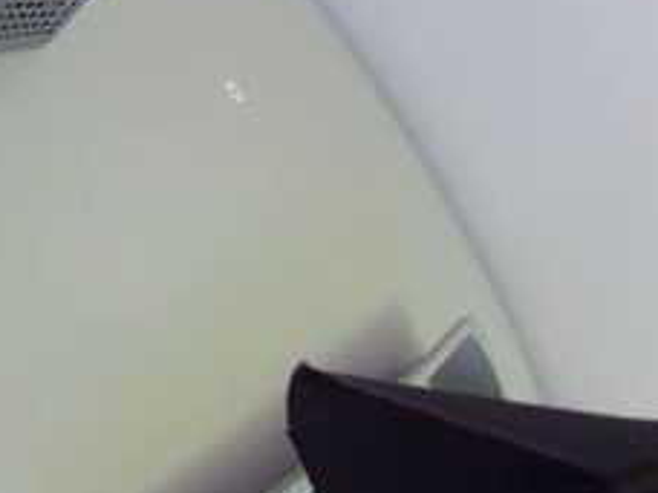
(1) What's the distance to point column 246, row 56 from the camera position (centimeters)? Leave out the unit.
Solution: 51.1
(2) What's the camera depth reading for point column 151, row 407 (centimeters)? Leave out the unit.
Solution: 29.4
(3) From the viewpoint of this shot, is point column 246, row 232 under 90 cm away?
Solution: Yes
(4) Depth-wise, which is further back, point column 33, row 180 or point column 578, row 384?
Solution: point column 578, row 384
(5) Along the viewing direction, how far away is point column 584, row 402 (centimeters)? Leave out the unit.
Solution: 73.6
